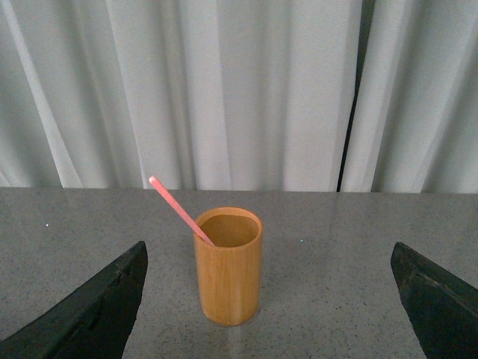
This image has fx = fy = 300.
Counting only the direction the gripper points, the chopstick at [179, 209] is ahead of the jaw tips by 17.2 cm.
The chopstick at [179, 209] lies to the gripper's left.
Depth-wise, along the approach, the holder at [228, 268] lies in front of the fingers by 15.6 cm.
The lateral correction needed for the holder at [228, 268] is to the left.
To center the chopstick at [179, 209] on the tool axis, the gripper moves 6.9 cm to the left and 10.3 cm down.
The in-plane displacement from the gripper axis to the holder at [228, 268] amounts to 2.1 cm to the left and 17.0 cm down.
